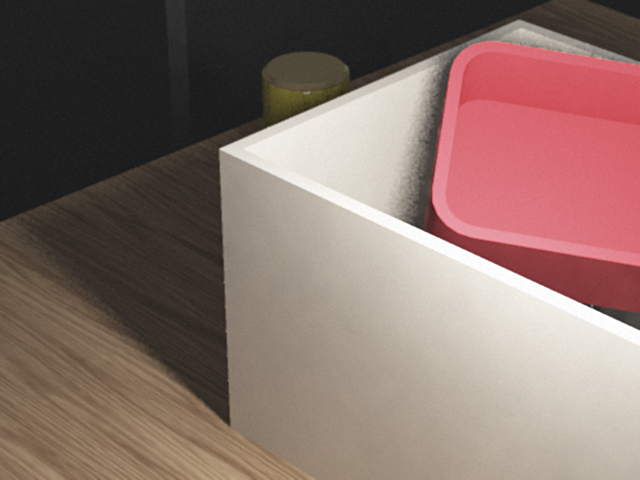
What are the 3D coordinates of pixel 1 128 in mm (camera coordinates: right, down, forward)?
(-617, -216, 3713)

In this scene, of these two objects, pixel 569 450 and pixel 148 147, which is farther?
pixel 148 147

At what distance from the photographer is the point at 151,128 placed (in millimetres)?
3706

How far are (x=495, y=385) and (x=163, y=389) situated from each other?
34.4cm

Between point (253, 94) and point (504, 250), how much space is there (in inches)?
86.13

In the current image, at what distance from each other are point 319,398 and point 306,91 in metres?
0.402

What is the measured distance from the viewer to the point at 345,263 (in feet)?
3.912

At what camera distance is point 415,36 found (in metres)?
4.082

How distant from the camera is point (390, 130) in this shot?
134.7 cm

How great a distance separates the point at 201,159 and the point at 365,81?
223mm

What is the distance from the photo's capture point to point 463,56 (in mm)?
1232

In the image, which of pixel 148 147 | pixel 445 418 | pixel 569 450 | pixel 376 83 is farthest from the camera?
pixel 148 147

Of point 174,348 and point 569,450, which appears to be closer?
point 569,450

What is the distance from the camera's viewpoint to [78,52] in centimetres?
402.8

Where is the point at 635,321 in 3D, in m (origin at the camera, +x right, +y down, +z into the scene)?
(0.236, 0.061, 1.436)

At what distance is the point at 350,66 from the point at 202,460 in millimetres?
2218

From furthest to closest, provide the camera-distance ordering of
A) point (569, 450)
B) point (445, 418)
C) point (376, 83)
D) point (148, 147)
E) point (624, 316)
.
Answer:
point (148, 147)
point (624, 316)
point (376, 83)
point (445, 418)
point (569, 450)

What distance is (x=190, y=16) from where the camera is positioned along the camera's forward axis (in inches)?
124.76

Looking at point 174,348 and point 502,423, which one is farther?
point 174,348

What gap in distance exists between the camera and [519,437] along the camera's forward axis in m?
1.132

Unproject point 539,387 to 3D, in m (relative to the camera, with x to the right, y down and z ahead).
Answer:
(0.126, 0.085, 1.103)

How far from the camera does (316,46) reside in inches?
133.98

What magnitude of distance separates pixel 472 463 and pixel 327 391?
0.414 ft
